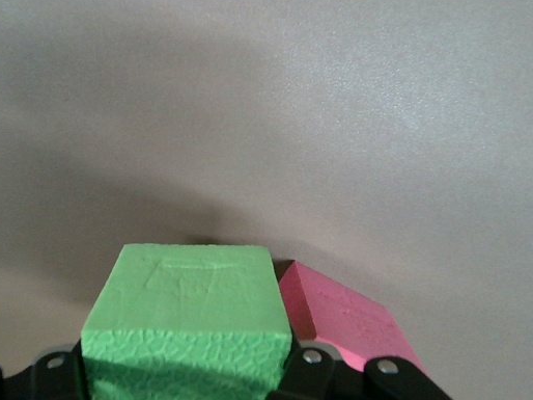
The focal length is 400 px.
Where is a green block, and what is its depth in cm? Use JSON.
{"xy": [187, 335], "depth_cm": 11.7}
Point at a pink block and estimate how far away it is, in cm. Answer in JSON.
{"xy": [327, 313], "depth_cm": 17.7}
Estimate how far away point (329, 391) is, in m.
0.100
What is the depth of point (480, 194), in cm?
19.8
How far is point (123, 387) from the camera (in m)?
0.121
